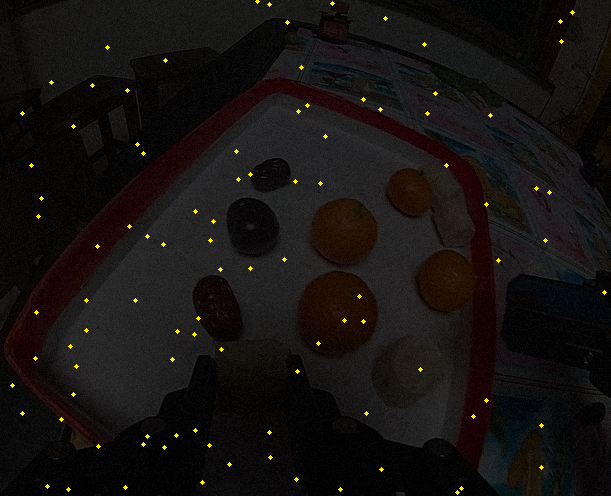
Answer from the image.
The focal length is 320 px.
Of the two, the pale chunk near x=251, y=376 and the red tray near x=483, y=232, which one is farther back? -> The red tray.
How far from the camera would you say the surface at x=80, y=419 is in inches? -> Approximately 3.2 in.
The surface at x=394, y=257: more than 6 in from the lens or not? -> Yes.
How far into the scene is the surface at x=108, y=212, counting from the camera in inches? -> Approximately 5.2 in.
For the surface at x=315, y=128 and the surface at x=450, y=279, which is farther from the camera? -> The surface at x=315, y=128.
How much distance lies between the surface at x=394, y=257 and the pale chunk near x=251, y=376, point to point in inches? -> Approximately 5.0 in.
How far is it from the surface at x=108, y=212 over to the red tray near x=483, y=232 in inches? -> Approximately 9.4 in.
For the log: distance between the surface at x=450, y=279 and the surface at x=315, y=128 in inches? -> Approximately 7.1 in.
